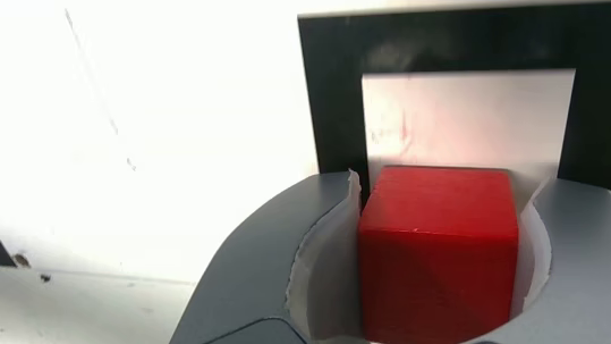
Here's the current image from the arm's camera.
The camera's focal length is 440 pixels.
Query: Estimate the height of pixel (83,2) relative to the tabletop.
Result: 0 millimeters
